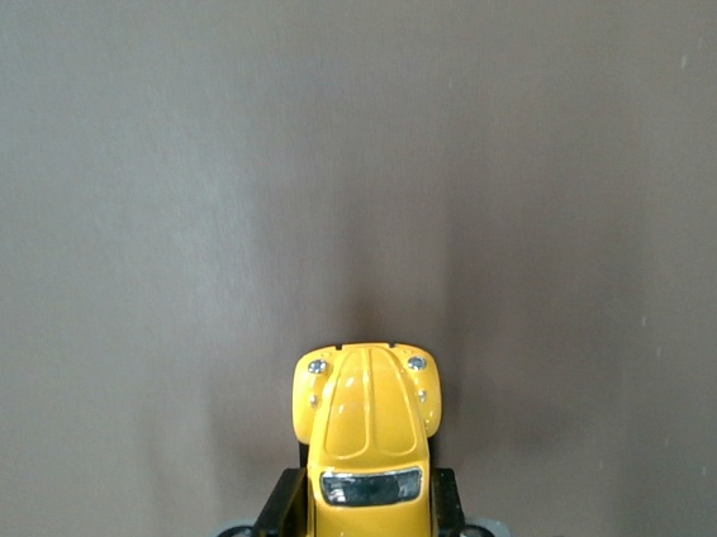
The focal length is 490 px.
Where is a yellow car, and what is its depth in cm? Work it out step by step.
Position in the image: (366, 399)
Endpoints: (308, 475), (428, 475)
Apparent span = 428 - 308 = 120 px
Real span ≈ 3.5 cm
Depth = focal length · real span / apparent span = 490 · 3.5 / 120 = 14.3 cm
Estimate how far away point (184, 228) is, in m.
0.158
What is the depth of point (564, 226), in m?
0.171
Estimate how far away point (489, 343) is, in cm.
17.3
